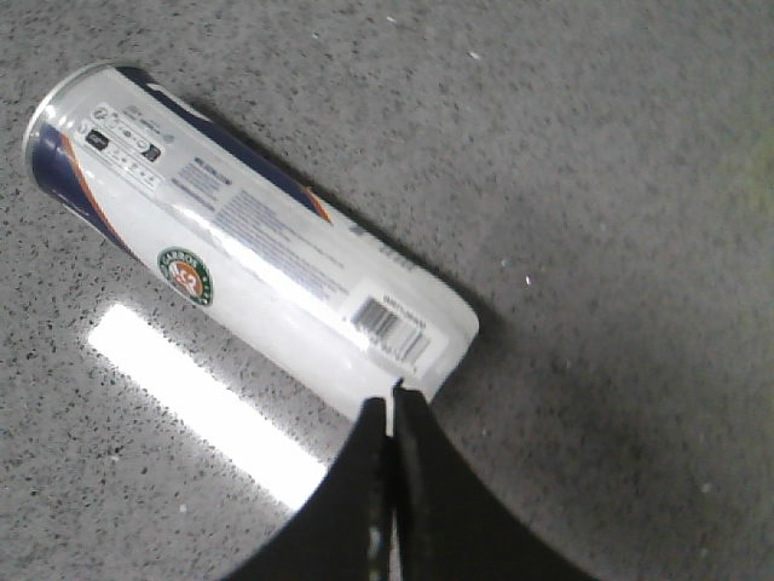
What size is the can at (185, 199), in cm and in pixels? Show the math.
Physical span ~ 20.5 cm
Opposite edges: (45, 99), (441, 382)
Span in pixels = sqrt((441 - 45)**2 + (382 - 99)**2) = 487 px
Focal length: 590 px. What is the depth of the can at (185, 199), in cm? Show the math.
Distance = focal length * physical span / span in pixels = 590 * 20.5 / 487 = 24.8 cm
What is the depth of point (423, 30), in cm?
34.0
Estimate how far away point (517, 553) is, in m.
0.065
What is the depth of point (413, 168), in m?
0.326
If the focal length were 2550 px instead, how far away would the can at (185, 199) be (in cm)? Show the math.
Distance = focal length * physical span / span in pixels = 2550 * 20.5 / 487 = 107.3 cm
